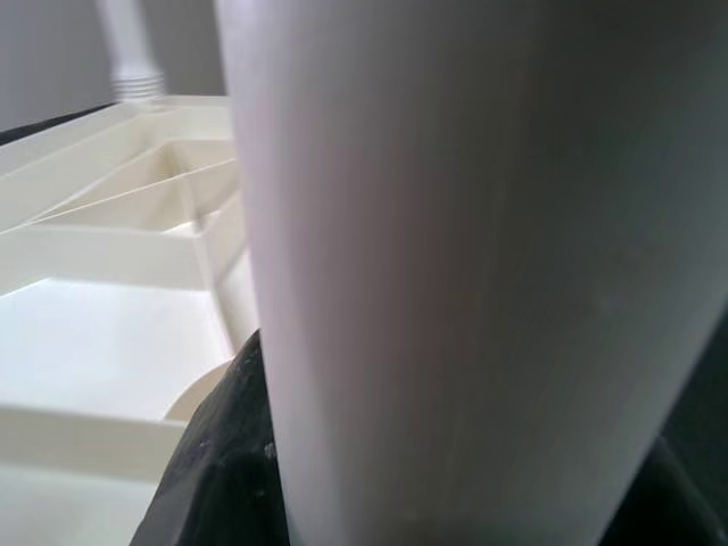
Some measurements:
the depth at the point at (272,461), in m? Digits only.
0.060
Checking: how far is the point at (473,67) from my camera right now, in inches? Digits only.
1.6
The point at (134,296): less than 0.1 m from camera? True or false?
false
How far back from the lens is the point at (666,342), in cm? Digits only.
5.3
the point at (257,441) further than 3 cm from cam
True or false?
true
